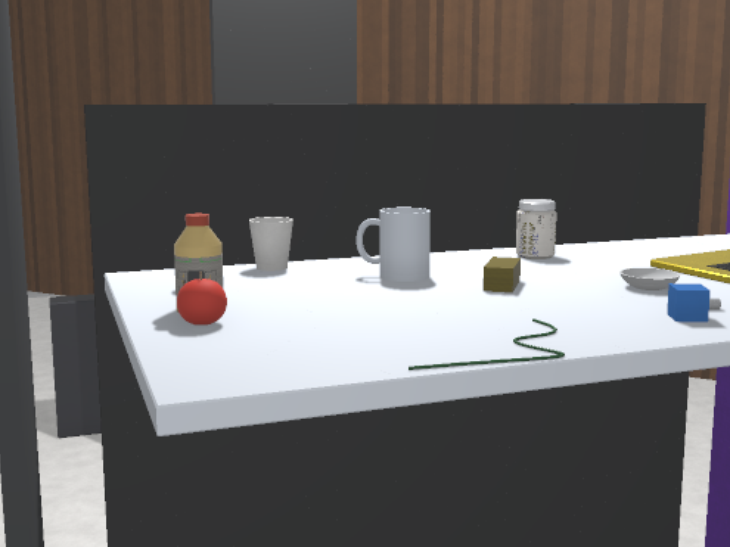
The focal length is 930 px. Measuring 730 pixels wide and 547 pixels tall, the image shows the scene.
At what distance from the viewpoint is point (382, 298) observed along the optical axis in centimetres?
129.0

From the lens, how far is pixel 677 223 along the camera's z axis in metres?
1.960

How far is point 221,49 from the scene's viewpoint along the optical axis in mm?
2503

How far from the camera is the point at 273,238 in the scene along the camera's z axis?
1.468 m

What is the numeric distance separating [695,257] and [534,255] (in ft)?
0.865

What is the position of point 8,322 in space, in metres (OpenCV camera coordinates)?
(-0.300, 0.041, 0.792)

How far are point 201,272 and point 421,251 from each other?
0.387 meters

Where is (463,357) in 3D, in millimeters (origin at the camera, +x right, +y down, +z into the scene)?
(107, 91, 1007)

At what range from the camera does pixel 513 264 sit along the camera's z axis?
4.420 feet

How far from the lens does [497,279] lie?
1.327m

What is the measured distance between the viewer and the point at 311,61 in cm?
258.9

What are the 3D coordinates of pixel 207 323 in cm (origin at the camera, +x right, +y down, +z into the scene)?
(-19.1, 6.1, 113.6)

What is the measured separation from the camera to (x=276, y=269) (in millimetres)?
1486

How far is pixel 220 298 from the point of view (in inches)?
44.55

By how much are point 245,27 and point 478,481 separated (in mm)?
1363
